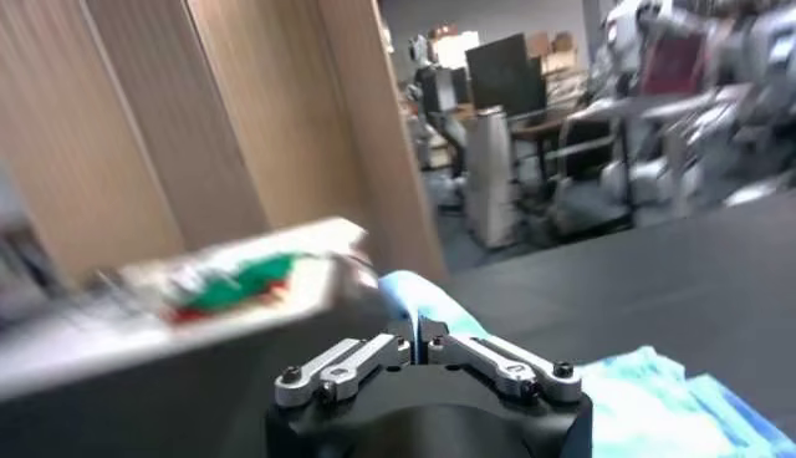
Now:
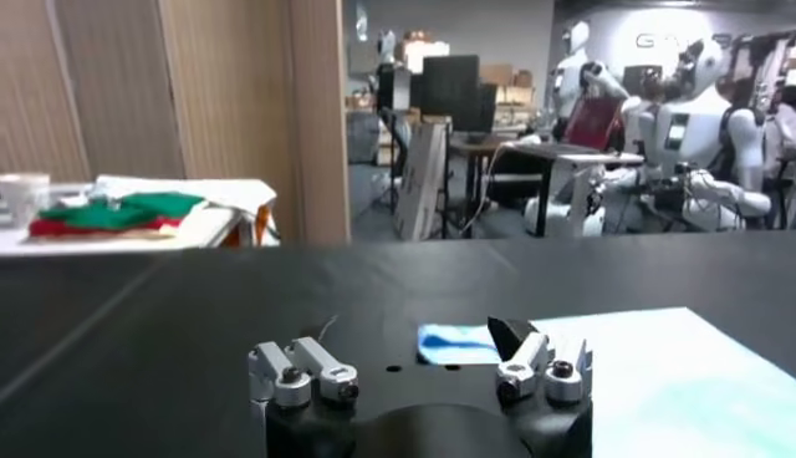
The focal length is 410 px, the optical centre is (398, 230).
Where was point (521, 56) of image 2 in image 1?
[556, 20]
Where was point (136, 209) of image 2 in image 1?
[249, 279]
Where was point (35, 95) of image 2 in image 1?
[128, 186]
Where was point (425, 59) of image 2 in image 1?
[467, 52]
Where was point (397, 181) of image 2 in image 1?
[459, 181]
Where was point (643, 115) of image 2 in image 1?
[726, 43]
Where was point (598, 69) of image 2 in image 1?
[656, 8]
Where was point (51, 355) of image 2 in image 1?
out of view
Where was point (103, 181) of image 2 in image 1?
[208, 253]
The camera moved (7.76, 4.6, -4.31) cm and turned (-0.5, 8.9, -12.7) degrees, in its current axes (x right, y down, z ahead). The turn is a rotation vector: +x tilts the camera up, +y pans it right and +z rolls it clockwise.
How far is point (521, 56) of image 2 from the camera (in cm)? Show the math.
Same point in image 1: (556, 20)
Lens distortion: small
With the camera's turn undone = (556, 20) rotated by (0.5, -8.9, 12.7) degrees = (527, 58)
Shift in x = 527 - 521 = 6 px, too small to triangulate
Estimated depth ≈ 621.2 cm
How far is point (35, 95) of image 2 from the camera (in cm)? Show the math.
Same point in image 1: (128, 186)
Lens distortion: small
With the camera's turn undone = (128, 186) rotated by (0.5, -8.9, 12.7) degrees = (45, 103)
Shift in x = 45 - 35 = 10 px
Pixels from centre = 45 - 398 = -353 px
Depth = (focal length × move right - pixels from centre × move ahead) / shift = (410 × 7.76 - (-353) × (-4.31)) / 10 = (3181.6 - 1521.43) / 10 = 1660.17 / 10 = 166.0 cm
